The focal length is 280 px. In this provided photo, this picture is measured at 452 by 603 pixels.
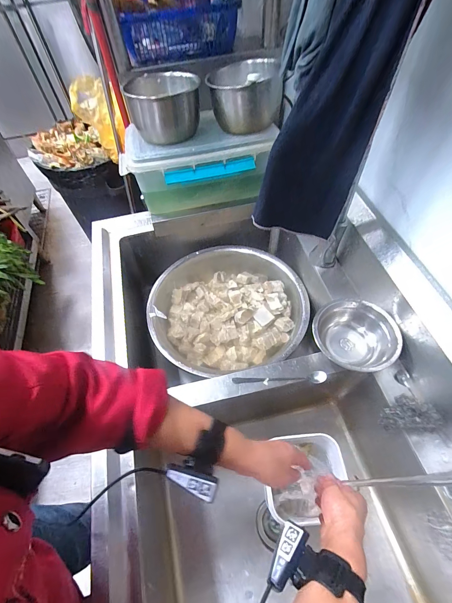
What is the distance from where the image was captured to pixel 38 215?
89.33 inches

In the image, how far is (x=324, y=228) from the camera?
614 mm

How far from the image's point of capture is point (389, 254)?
0.604 metres

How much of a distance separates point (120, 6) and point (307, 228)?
727mm

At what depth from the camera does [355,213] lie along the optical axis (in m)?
0.704

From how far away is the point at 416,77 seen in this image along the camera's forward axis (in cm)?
53.4

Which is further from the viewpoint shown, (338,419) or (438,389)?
(338,419)

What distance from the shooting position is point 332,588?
0.249 meters

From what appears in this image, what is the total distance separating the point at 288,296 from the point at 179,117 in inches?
22.03

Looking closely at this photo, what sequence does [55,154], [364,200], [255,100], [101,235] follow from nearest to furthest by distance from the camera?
[364,200] → [255,100] → [101,235] → [55,154]

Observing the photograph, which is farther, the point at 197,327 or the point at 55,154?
the point at 55,154

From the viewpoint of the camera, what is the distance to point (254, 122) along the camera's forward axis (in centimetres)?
90.8

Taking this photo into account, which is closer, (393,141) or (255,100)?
(393,141)

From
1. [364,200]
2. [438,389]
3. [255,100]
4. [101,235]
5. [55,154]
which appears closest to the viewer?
[438,389]

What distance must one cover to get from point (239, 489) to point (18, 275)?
4.046 ft

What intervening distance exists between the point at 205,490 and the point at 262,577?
42.7 cm

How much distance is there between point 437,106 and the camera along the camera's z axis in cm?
51.2

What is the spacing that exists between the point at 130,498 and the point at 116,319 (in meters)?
0.741

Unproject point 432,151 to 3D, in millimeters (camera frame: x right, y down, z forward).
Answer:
(359, -254, 530)

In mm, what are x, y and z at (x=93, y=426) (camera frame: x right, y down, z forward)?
(-145, 139, 285)

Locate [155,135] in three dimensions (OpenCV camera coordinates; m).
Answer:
(-0.191, -0.434, 0.808)

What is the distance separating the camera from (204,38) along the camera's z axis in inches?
35.46

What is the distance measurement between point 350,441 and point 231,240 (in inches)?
28.57
